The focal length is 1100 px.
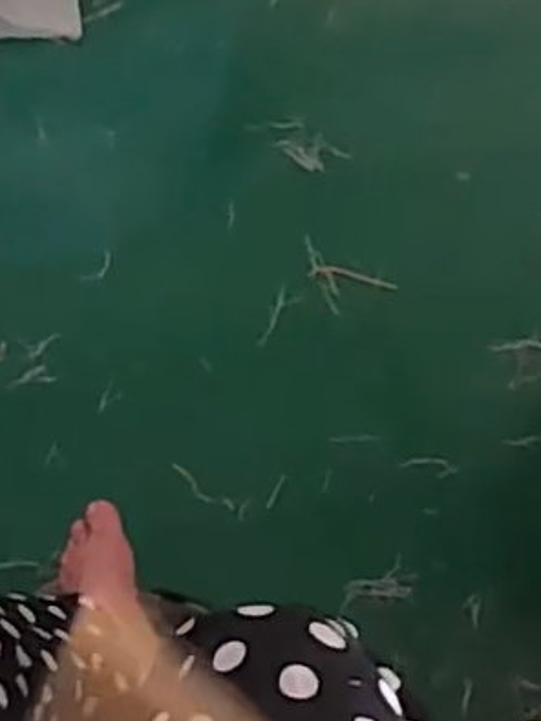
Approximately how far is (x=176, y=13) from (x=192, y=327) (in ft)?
1.80

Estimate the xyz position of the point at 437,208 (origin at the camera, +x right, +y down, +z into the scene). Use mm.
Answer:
(272, -246, 1889)

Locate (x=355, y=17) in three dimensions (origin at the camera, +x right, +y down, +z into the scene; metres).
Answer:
(0.133, -0.550, 1.875)

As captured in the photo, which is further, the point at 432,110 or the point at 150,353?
the point at 432,110

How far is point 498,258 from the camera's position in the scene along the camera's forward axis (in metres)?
1.88

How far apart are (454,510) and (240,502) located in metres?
0.28

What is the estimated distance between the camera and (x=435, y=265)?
6.228 feet

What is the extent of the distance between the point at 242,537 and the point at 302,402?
0.20 meters

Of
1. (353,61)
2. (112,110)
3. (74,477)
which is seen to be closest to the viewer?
(74,477)

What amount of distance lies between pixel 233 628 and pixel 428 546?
886 mm

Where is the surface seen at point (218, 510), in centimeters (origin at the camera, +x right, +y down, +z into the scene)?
(-6.5, 18.8, 137.7)

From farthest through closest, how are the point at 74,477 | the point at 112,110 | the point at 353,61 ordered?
the point at 353,61, the point at 112,110, the point at 74,477

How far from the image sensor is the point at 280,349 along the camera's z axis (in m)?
1.53

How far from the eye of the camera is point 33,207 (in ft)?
5.15

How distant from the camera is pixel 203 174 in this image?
1659mm

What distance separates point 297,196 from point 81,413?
19.36 inches

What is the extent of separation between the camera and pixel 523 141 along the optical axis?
6.130ft

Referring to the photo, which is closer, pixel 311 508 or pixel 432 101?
pixel 311 508

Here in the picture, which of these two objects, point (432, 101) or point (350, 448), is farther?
point (432, 101)

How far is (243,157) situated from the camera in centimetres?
168.3

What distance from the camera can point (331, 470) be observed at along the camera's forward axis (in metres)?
1.42

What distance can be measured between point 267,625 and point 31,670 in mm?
191

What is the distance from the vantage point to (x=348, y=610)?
1344 mm
